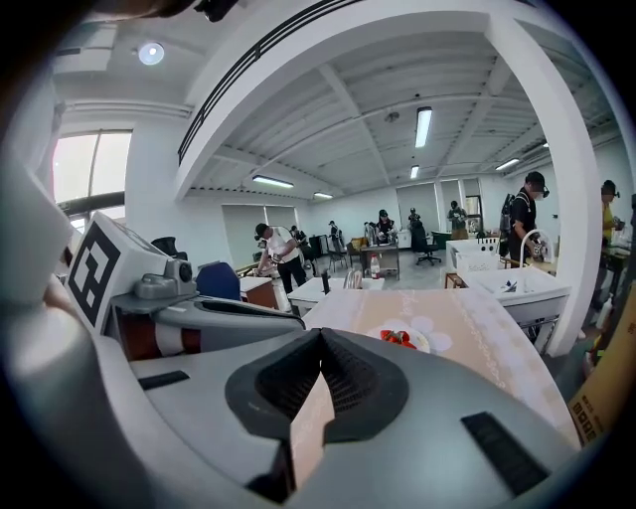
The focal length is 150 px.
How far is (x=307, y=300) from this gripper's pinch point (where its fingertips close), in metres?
1.002

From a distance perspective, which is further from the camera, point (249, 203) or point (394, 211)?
point (394, 211)

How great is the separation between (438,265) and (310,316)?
13.036ft

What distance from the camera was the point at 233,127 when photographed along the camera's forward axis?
128.5 cm

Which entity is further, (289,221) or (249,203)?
(289,221)

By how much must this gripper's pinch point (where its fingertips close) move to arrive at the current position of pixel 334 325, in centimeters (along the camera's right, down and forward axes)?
(4.6, 15.7, 31.1)

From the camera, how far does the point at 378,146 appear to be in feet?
8.877

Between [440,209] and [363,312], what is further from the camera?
[440,209]

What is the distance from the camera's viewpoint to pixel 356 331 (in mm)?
373

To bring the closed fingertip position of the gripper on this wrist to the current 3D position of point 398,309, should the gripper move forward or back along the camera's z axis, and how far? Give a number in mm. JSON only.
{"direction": "forward", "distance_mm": 315}

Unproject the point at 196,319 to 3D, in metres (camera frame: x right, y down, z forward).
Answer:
(-0.070, 0.037, 0.066)

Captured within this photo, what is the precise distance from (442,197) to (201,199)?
741.9 centimetres

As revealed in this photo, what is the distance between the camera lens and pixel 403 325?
13.68 inches

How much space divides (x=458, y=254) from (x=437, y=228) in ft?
15.140

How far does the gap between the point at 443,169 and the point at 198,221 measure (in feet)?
22.997

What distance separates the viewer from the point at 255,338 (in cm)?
8.3

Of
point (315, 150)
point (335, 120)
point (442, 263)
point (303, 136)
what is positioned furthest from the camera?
point (442, 263)

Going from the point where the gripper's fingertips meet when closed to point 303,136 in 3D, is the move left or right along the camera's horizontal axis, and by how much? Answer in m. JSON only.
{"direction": "left", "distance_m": 0.290}

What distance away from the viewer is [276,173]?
294.9cm

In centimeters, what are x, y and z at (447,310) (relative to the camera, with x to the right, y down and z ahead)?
(36.5, 16.2, 34.2)

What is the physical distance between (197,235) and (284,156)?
8.968ft

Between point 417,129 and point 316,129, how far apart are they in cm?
156.3

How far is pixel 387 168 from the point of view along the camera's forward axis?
388.8cm

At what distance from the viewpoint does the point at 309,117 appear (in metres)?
1.699

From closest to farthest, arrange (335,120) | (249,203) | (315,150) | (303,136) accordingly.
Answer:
(335,120)
(303,136)
(315,150)
(249,203)

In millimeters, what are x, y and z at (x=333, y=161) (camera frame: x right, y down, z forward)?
(291, -2218, 3225)

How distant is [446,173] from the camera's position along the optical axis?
385.4cm
